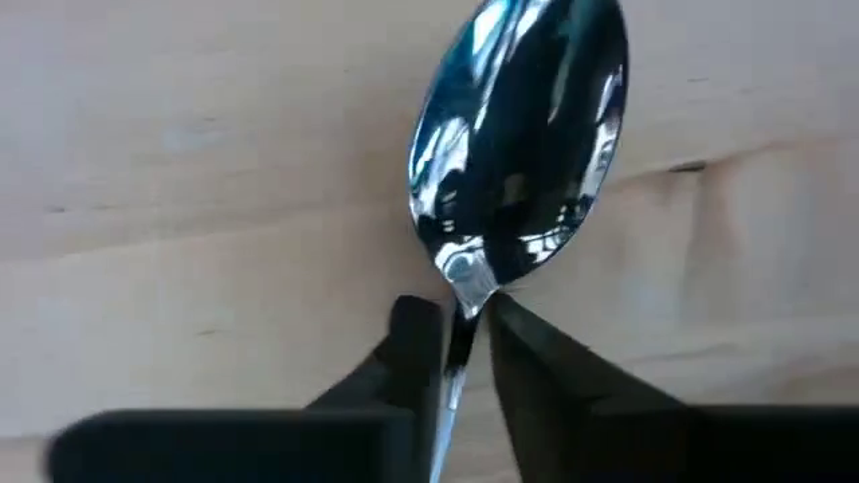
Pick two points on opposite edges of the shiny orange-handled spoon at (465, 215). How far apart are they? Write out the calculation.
Real size ≈ 3.3 cm
Endpoints: (410, 193), (555, 253)
Apparent size = sqrt((555 - 410)^2 + (253 - 193)^2) = 157 px
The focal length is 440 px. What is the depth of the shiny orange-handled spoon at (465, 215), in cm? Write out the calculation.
Distance = focal length * real size / apparent size = 440 * 3.3 / 157 = 9.2 cm
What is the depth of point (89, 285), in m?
0.10
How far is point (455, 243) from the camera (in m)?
0.09
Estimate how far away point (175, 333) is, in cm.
10.5
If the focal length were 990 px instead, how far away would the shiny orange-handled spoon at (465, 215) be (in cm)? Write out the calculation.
Distance = focal length * real size / apparent size = 990 * 3.3 / 157 = 20.8 cm
